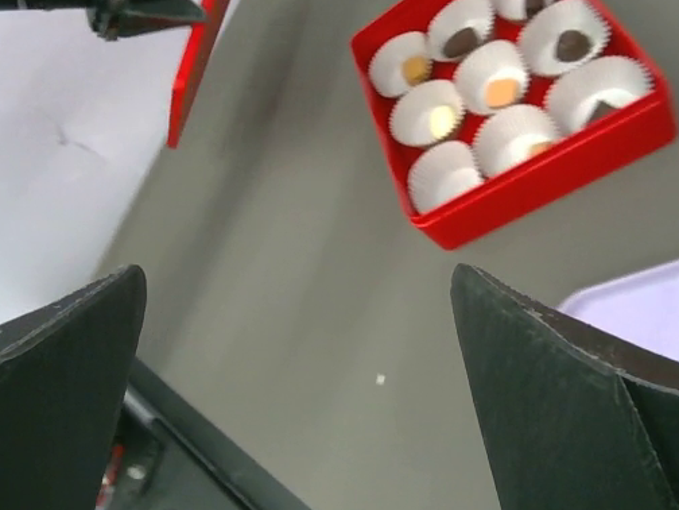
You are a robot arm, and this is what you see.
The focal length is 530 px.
(1) is the chocolate at (573, 43) left of the jaws
Solution: No
(2) Which way must you shift to be aligned with the red box at (641, 127): left or right?
Solution: Right
(3) If I'm looking through this camera, how far away is the chocolate at (573, 43)? Roughly is fine. Spell it out.
Solution: Forty-four centimetres
